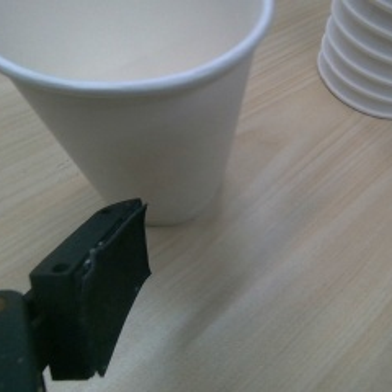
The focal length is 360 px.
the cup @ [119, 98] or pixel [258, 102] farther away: pixel [258, 102]
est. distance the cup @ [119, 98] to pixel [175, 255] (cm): 9.2
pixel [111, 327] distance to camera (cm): 8.0
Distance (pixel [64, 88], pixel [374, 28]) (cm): 15.9
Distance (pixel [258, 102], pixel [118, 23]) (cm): 9.6
